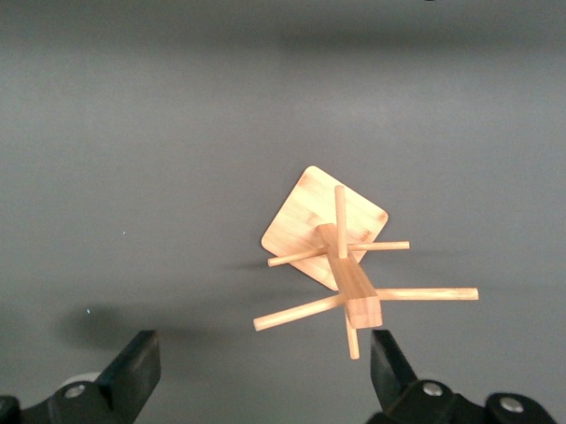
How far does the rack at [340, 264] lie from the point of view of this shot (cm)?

Close to 37.7 centimetres.

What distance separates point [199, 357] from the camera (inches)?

Approximately 25.6 inches.

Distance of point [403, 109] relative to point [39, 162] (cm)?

My estimate is 62.1 centimetres.

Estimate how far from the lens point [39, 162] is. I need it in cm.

Depth: 61.2 centimetres.

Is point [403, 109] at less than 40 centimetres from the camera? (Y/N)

N.

